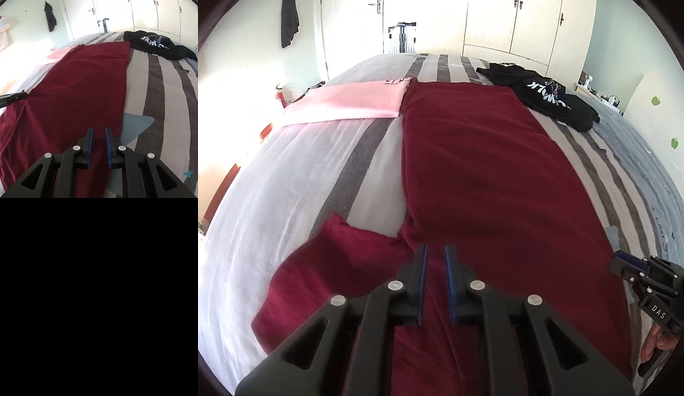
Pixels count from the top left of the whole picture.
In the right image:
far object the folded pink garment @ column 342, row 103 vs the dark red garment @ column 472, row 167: The folded pink garment.
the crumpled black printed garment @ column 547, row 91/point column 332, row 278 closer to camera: Point column 332, row 278.
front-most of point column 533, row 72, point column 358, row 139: Point column 358, row 139.
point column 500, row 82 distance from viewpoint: 46.7 centimetres.
